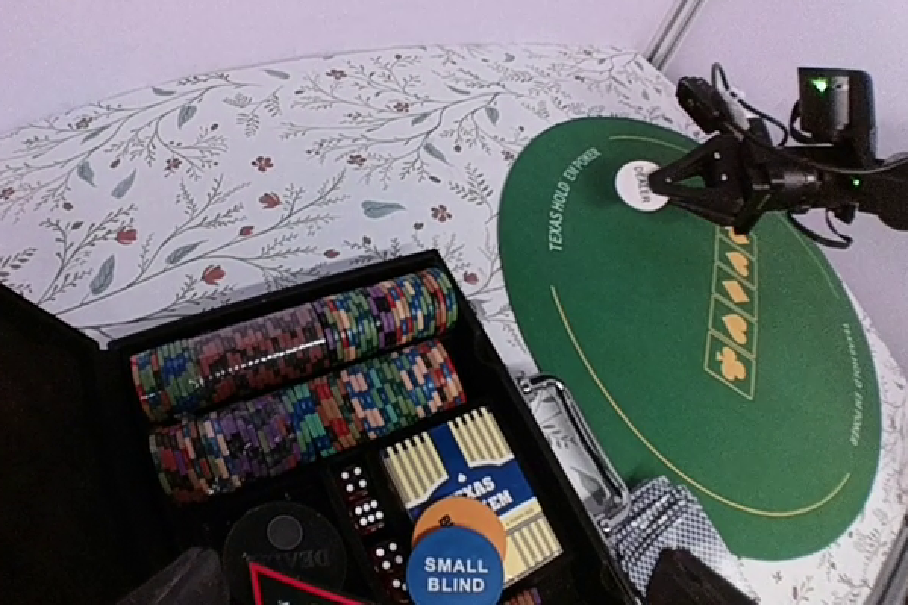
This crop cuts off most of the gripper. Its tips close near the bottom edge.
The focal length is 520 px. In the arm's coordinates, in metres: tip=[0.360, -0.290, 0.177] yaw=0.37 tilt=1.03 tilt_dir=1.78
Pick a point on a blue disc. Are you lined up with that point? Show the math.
Blue disc: pixel (455, 572)
Where the gripper would land if it went straight down: (353, 600)
Gap right in the image ≈ 0.047 m
Gap up in the image ≈ 0.015 m
Image right, in the arm's axes = (cos(yaw), sin(yaw)) = (cos(0.37), sin(0.37)) = (0.932, 0.362)
Image up, in the arm's axes = (-sin(yaw), cos(yaw)) = (-0.362, 0.932)
Move = gap right · image right + gap up · image up = 0.047 · (0.932, 0.362) + 0.015 · (-0.362, 0.932) = (0.038, 0.031) m
Target = tip + move = (0.360, -0.290) + (0.038, 0.031) = (0.398, -0.259) m
Distance to move = √(0.038² + 0.031²) = 0.049 m
Lined up (within 0.02 m)? 0.049 ≥ 0.02, so no
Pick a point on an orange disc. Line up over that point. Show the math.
Orange disc: pixel (472, 514)
Where the gripper would land if it went straight down: (353, 600)
Gap right in the image ≈ 0.056 m
Gap up in the image ≈ 0.045 m
Image right, in the arm's axes = (cos(yaw), sin(yaw)) = (cos(0.37), sin(0.37)) = (0.932, 0.362)
Image up, in the arm's axes = (-sin(yaw), cos(yaw)) = (-0.362, 0.932)
Move = gap right · image right + gap up · image up = 0.056 · (0.932, 0.362) + 0.045 · (-0.362, 0.932) = (0.036, 0.062) m
Target = tip + move = (0.360, -0.290) + (0.036, 0.062) = (0.396, -0.228) m
Distance to move = √(0.036² + 0.062²) = 0.072 m
Lined up before the move (within 0.02 m)? 0.072 ≥ 0.02, so no
